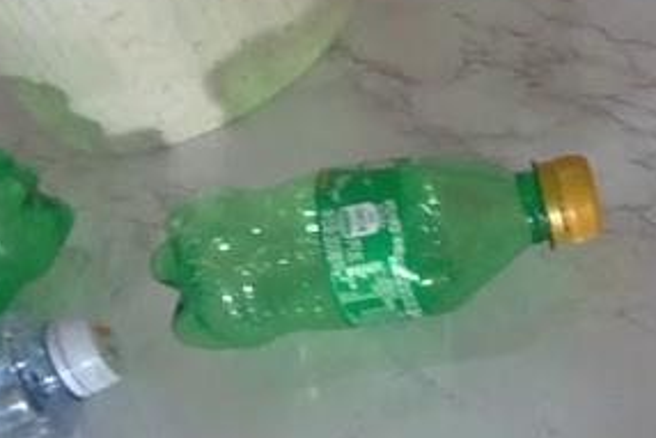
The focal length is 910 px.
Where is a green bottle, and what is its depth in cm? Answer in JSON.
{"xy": [393, 241], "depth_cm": 30.2}
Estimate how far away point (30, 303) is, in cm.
43.2
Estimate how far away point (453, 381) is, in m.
0.316
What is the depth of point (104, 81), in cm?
44.9
